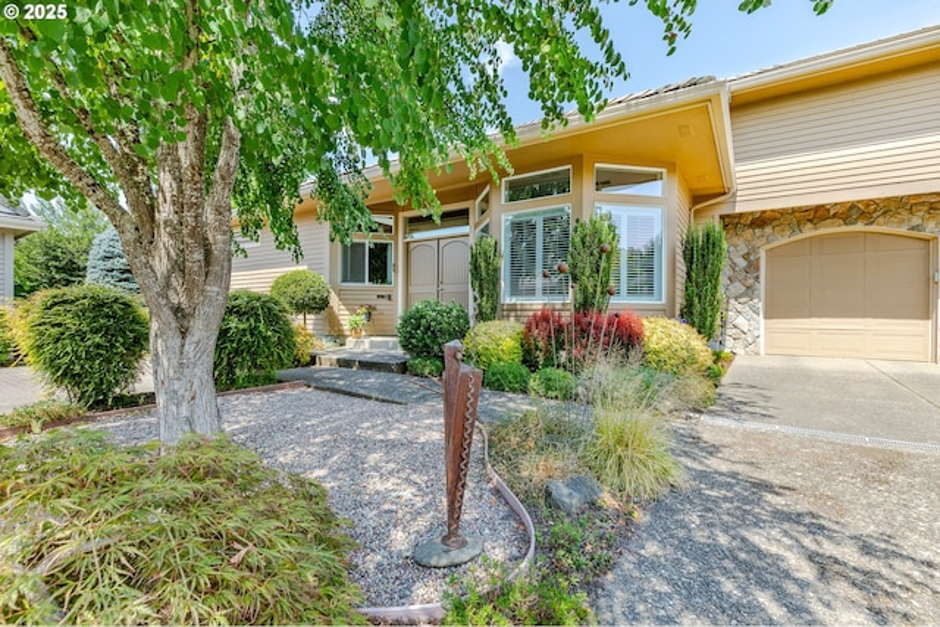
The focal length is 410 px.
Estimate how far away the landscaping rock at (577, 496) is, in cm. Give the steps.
Endpoints: (546, 499), (602, 488)
Real span ≈ 32.8 cm
Span in the image = sqrt((602 - 546)^2 + (499 - 488)^2) = 57 px
Depth = focal length * real span / span in the image = 410 * 32.8 / 57 = 235.9 cm
